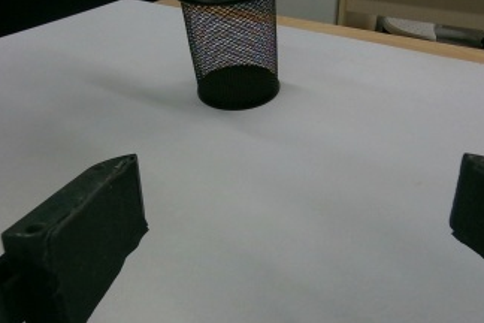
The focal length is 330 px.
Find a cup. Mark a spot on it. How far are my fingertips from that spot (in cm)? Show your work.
Where the fingertips would meet: at (292, 169), depth ≈ 11.2 cm
Cup: at (230, 38), depth ≈ 26.3 cm
Ahead = object depth − fingertip depth = 26.3 − 11.2 = 15.1 cm
Right of the fingertips ≈ -3.8 cm
Down from the fingertips ≈ -9.5 cm
Total distance = √(ahead² + right² + down²) = √(15.1² + (-3.8)² + (-9.5)²) = 18.2 cm
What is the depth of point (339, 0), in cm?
140.8
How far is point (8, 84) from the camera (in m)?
0.356
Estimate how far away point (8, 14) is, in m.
0.835
